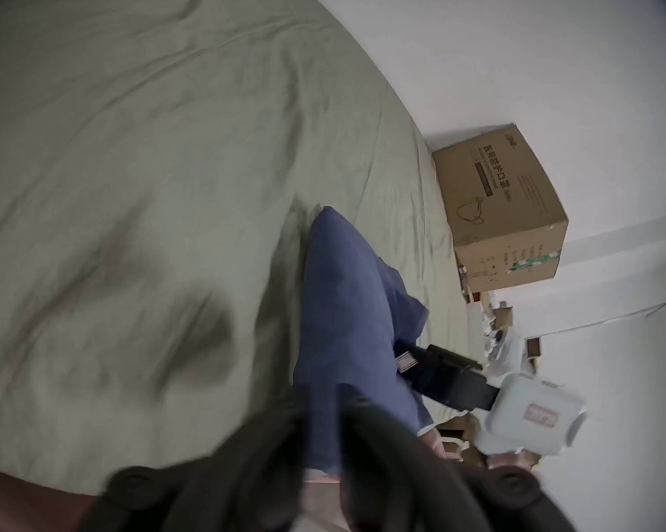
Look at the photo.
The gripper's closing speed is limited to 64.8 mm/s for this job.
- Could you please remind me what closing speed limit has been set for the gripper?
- 64.8 mm/s
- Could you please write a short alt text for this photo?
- A blue fabric item lies on a wrinkled greenish sheet beside a white and black device, with cardboard boxes in the background.
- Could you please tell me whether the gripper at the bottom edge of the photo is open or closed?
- It looks slightly open, with a narrow gap between its fingertips.
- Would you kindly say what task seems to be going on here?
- Two grippers seem to be handling or folding a blue fabric item on a bed-like surface.
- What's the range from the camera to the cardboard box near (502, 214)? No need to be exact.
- 33 inches
